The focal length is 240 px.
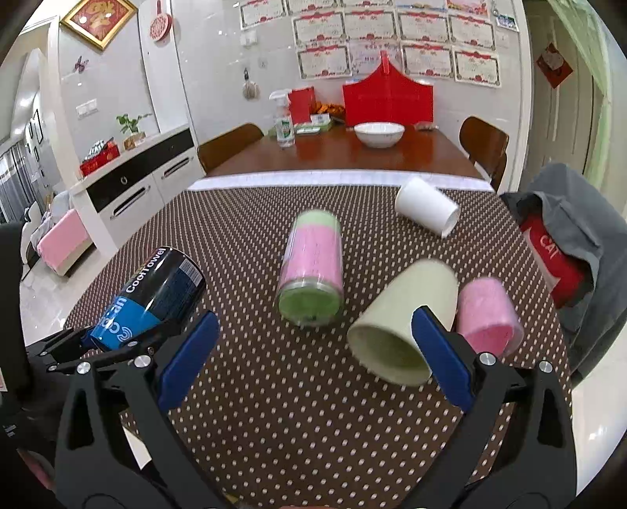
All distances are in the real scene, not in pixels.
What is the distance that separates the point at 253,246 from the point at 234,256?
0.03 metres

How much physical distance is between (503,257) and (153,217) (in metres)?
0.67

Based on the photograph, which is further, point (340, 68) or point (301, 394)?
point (340, 68)

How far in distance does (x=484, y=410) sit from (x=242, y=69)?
1.42 metres

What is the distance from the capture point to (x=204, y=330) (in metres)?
0.09

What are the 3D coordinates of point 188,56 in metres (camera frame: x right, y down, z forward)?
(-0.753, -1.131, 0.950)

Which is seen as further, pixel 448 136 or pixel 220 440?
pixel 448 136

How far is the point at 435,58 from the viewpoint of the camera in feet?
2.44

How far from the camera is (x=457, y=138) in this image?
3.037 feet

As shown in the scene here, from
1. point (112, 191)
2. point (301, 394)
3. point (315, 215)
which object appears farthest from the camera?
point (112, 191)

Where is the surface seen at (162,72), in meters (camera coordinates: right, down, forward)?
(-0.975, -1.116, 1.009)

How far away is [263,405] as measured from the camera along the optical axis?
0.17 metres

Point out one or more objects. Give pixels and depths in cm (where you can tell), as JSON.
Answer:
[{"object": "pink cup", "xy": [488, 313], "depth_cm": 14.3}, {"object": "pale cream cup", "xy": [403, 325], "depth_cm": 13.5}, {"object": "white bowl", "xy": [379, 133], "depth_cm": 57.5}, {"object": "white cup", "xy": [427, 211], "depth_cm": 28.5}, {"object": "red bag", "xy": [560, 273]}]

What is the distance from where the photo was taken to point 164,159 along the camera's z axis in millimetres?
1089

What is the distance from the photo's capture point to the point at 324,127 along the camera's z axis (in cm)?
86.9

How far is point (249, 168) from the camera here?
59.7 cm

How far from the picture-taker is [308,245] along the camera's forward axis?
22.3cm

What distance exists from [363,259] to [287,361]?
14.8 cm
